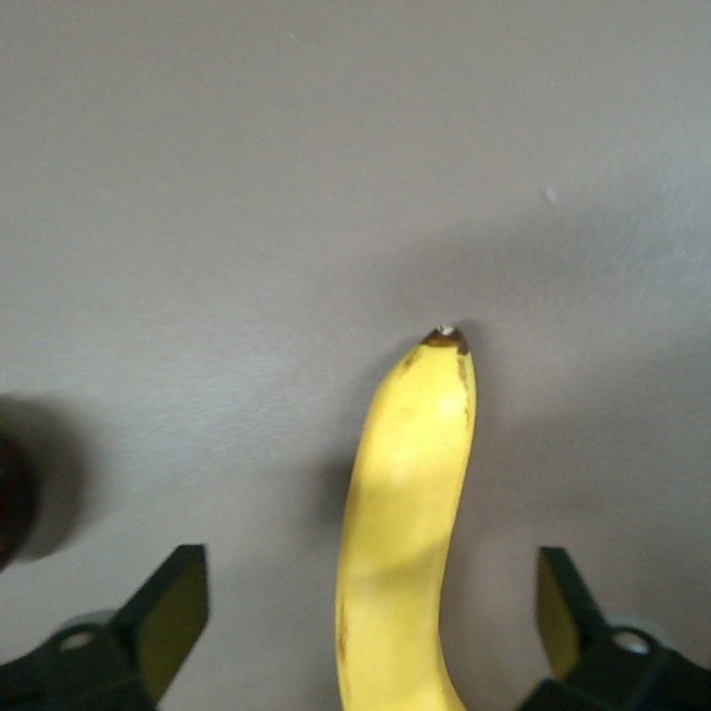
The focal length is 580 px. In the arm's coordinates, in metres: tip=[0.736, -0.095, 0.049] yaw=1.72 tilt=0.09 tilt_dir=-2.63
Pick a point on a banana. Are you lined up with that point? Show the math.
Banana: at (406, 505)
Going straight down, the gripper lands at: (374, 565)
Gap right in the picture ≈ 0.010 m
Gap up in the picture ≈ 0.019 m
Picture right, in the arm's axes = (cos(yaw), sin(yaw)) = (cos(1.72), sin(1.72)) = (-0.149, 0.989)
Picture up, in the arm's axes = (-sin(yaw), cos(yaw)) = (-0.989, -0.149)
Move = gap right × picture right + gap up × picture up = 0.010 × (-0.149, 0.989) + 0.019 × (-0.989, -0.149) = (-0.020, 0.007) m
Target = tip + move = (0.736, -0.095) + (-0.020, 0.007) = (0.716, -0.088) m
Length of the move = √((-0.020)² + 0.007²) = 0.021 m
Lined up (within 0.02 m)? 0.021 ≥ 0.02, so no
